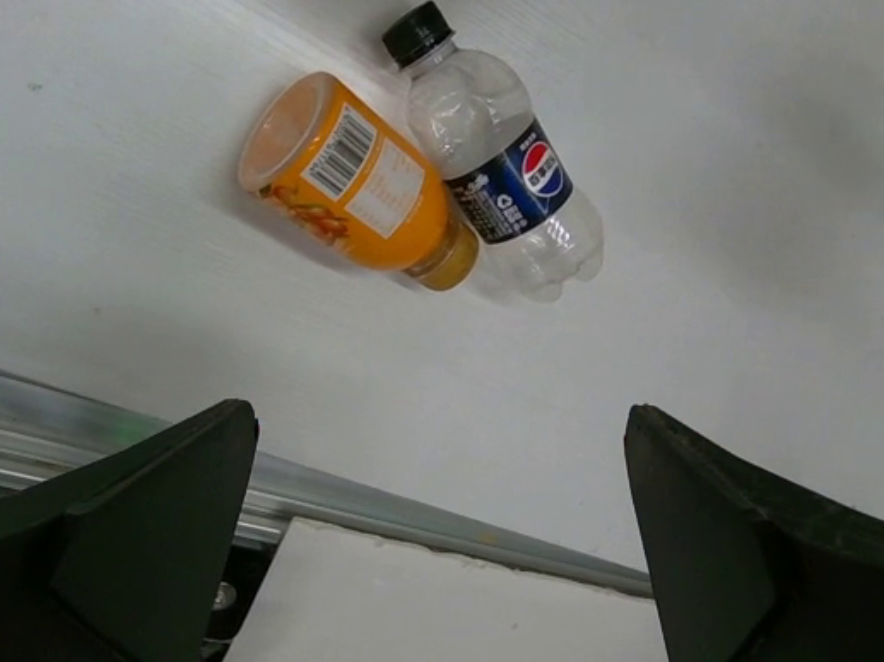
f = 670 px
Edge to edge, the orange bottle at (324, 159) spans 5.8 cm.
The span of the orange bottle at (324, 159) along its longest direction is 12.3 cm.
